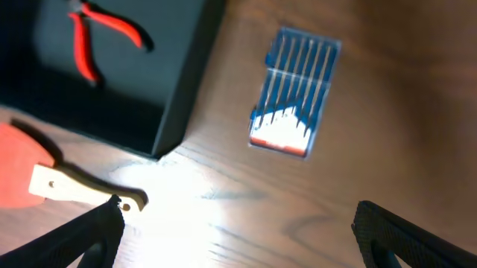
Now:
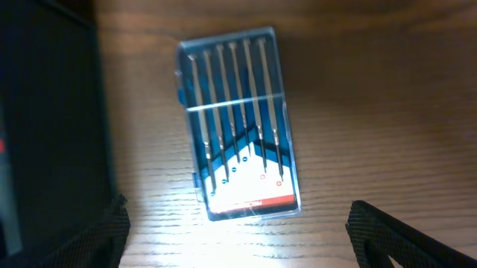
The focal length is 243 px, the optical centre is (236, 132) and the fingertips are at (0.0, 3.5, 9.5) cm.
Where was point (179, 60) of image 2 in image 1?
[277, 37]
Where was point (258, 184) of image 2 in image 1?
[287, 134]
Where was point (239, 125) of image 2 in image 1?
[293, 92]
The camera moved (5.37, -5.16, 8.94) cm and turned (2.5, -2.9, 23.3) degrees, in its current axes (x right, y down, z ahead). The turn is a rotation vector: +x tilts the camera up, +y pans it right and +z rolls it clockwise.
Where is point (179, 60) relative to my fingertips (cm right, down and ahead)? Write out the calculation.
Match in image 1: (277, 37)
Lens distortion: small
Without the rotation = (277, 37) rotated by (-2.5, 2.9, -23.3) degrees = (250, 38)
Disparity in x = 250 - 179 = 71 px
Pixels from centre = 250 - 236 = 14 px
Depth = (focal length × move right - pixels from centre × move ahead) / disparity = (243 × 5.37 - 14 × 8.94) / 71 = (1304.91 - 125.16) / 71 = 1179.75 / 71 = 16.6 cm
Right of the camera = (x - centre x) × depth / focal length = (179 - 236) × 16.6 / 243 = -3.9 cm
Down from the camera = (y - centre y) × depth / focal length = (60 - 132) × 16.6 / 243 = -4.9 cm
Offset = (right, down, depth) - fingertips = (-3.9, -4.9, 16.6) - (0.0, 3.5, 9.5) = (-3.9, -8.4, 7.1) cm
Is that point where the fingertips would close? no
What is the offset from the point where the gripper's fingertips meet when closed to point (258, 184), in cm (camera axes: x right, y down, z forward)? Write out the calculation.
Match in image 1: (287, 134)
Lens distortion: small
Without the rotation = (287, 134) rotated by (-2.5, 2.9, -23.3) degrees = (298, 121)
Disparity in y = 121 - 184 = -63 px
Pixels from centre = 121 - 132 = -11 px
Depth = (focal length × move down - pixels from centre × move ahead) / disparity = (243 × (-5.16) - (-11) × 8.94) / (-63) = (-1253.88 - (-98.34)) / (-63) = -1155.54 / (-63) = 18.3 cm
Right of the camera = (x - centre x) × depth / focal length = (258 - 236) × 18.3 / 243 = 1.7 cm
Down from the camera = (y - centre y) × depth / focal length = (184 - 132) × 18.3 / 243 = 3.9 cm
Offset = (right, down, depth) - fingertips = (1.7, 3.9, 18.3) - (0.0, 3.5, 9.5) = (1.7, 0.4, 8.8) cm
Is that point where the fingertips would close? no
